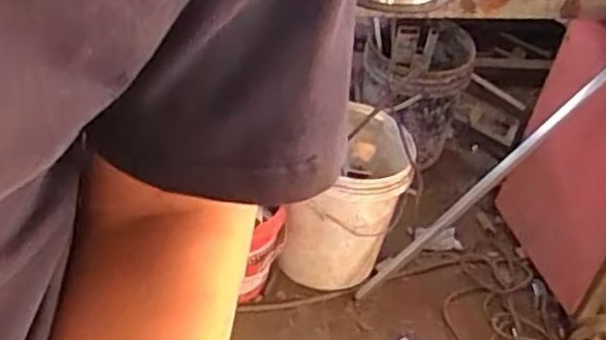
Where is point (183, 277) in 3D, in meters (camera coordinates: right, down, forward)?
(-0.056, 0.050, 0.330)

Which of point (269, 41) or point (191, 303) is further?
point (191, 303)

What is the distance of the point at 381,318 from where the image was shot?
1604 millimetres

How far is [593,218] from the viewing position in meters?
1.536

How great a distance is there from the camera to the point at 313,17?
266 millimetres

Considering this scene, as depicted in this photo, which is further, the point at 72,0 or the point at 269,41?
the point at 269,41

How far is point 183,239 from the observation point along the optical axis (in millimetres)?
331

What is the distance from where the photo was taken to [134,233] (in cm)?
33.5

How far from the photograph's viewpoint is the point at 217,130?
27.9 cm

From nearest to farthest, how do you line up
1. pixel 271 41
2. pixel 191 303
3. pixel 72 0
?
pixel 72 0
pixel 271 41
pixel 191 303

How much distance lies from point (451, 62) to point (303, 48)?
1667 mm

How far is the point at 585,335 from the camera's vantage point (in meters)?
1.588

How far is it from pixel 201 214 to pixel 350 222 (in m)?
1.182

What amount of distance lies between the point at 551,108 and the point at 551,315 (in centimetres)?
48.5

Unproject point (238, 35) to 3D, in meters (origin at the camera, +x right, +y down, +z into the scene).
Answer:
(-0.025, -0.051, 0.269)

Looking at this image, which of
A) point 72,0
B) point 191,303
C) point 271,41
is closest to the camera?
point 72,0

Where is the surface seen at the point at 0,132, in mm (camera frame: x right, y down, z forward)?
(-87, -11, 200)

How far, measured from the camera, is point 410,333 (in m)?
1.652

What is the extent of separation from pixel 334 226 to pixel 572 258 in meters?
0.538

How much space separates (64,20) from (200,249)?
0.162 meters

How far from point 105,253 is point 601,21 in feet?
4.649

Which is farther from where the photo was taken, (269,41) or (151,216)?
(151,216)

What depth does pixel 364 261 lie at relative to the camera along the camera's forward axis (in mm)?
1616
